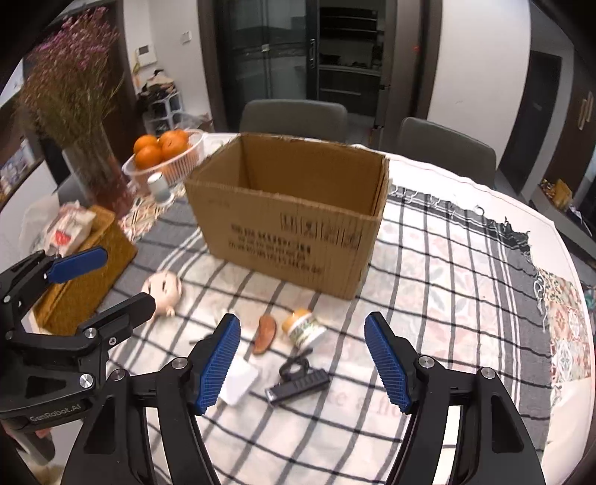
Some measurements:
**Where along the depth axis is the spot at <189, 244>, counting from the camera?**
About 380 millimeters from the camera.

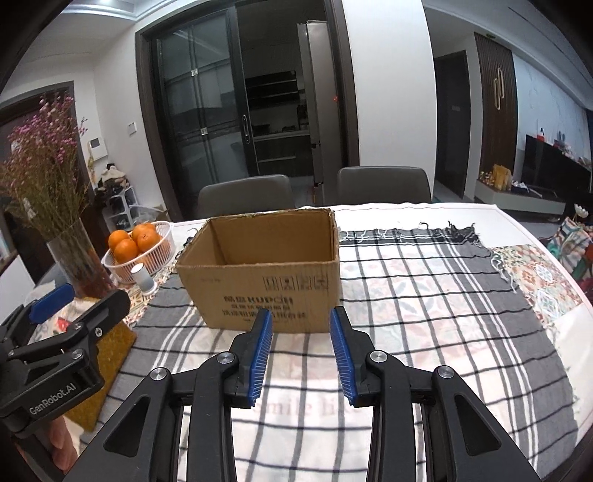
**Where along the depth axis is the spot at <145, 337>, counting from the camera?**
About 367 millimeters from the camera.

